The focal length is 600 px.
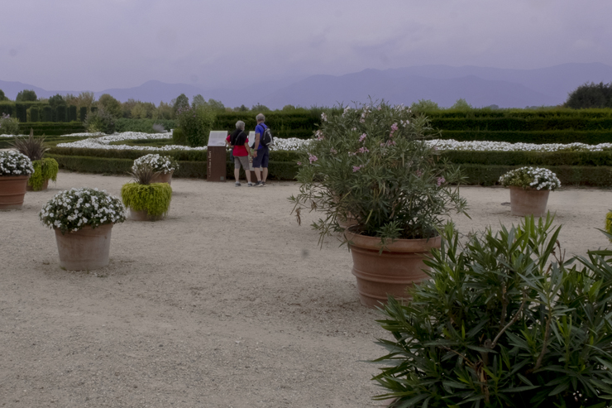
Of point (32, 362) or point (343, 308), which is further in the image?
point (343, 308)

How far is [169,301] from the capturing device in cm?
487

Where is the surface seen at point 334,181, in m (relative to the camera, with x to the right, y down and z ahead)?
(0.22, -0.18, 4.92)

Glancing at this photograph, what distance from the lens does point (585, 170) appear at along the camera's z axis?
1401 cm

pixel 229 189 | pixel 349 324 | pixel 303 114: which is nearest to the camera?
pixel 349 324

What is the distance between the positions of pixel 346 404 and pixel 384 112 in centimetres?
321

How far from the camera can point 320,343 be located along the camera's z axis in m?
4.10

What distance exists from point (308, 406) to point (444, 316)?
1529 millimetres

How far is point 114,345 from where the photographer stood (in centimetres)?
384

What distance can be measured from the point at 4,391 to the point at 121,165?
41.0ft

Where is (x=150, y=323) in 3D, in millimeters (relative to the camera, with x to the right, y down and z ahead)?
(-1162, 888, 4326)

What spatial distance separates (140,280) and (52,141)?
63.3 feet

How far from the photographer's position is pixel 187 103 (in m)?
42.6

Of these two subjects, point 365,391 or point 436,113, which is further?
point 436,113

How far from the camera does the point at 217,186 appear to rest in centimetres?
1300

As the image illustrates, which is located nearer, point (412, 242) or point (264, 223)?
point (412, 242)

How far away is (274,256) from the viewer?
6.63 m

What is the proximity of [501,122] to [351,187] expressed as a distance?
50.7 ft

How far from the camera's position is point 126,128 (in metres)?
34.3

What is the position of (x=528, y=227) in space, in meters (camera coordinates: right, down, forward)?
(0.64, 0.07, 1.83)

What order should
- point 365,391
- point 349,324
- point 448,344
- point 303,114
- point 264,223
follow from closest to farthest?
point 448,344 < point 365,391 < point 349,324 < point 264,223 < point 303,114

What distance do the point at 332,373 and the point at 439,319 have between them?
187 cm

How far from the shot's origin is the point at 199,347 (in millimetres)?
3905
